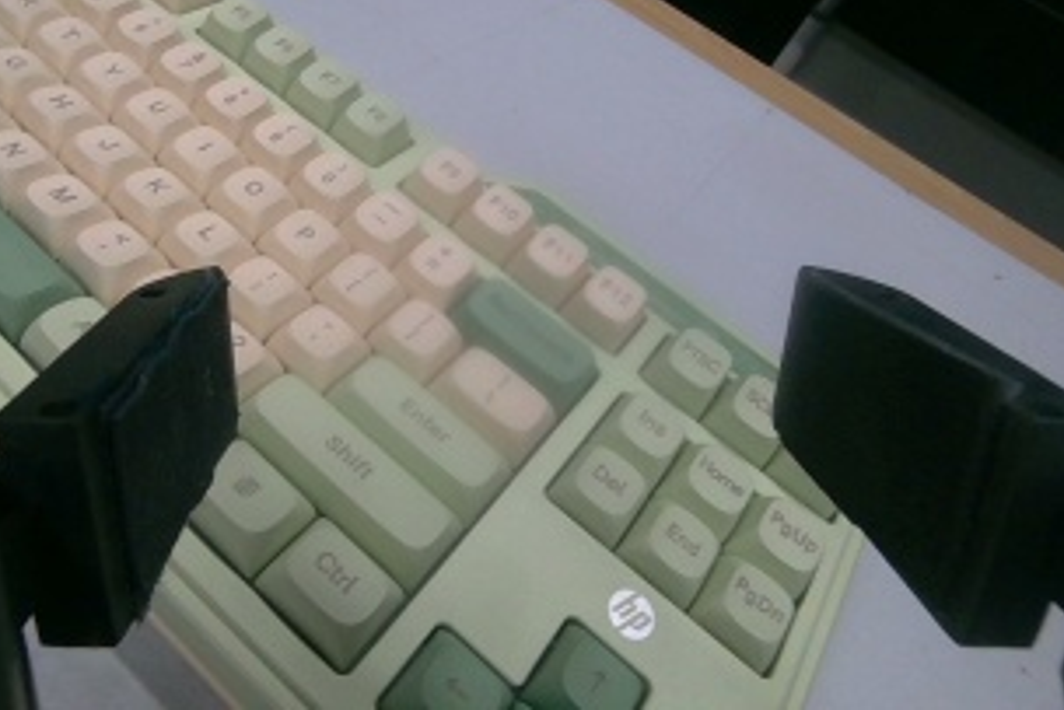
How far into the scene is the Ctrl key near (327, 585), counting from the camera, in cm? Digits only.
13.7
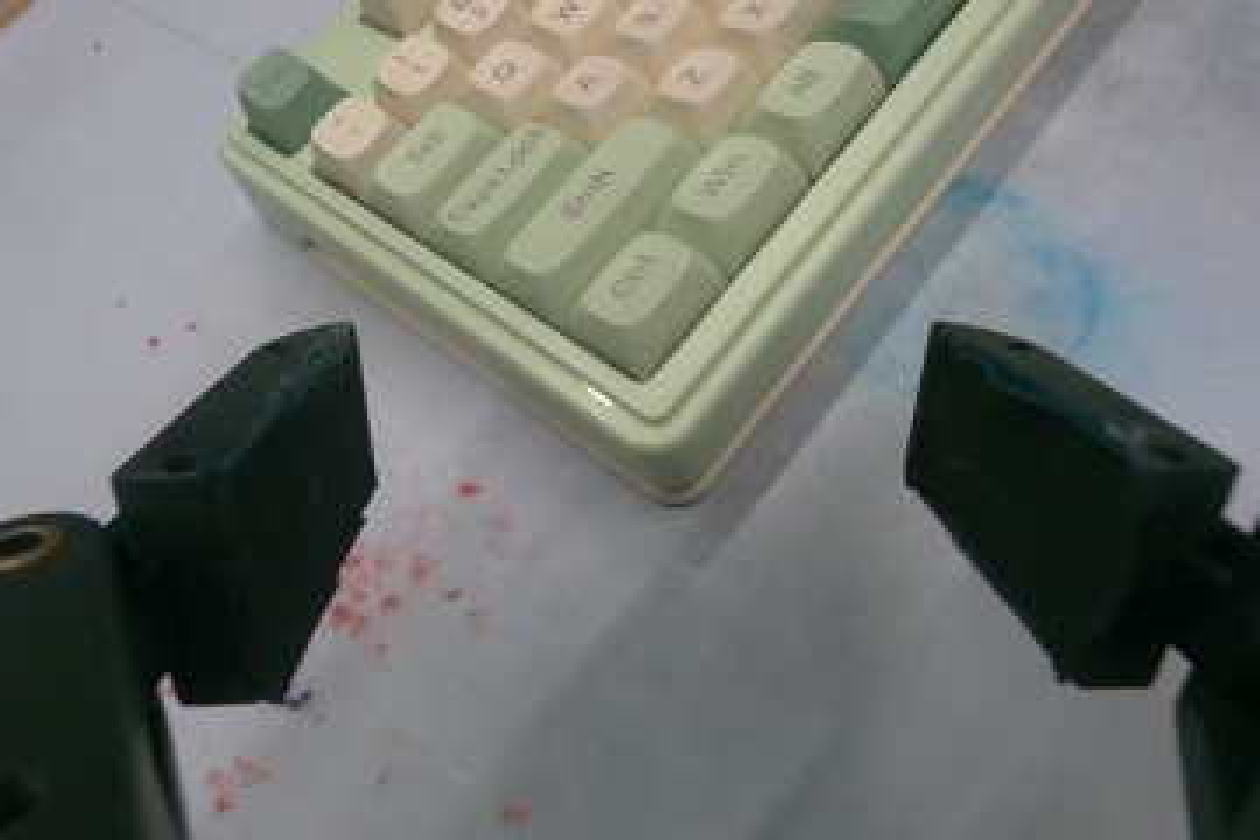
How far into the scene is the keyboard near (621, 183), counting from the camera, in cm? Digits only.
13.1
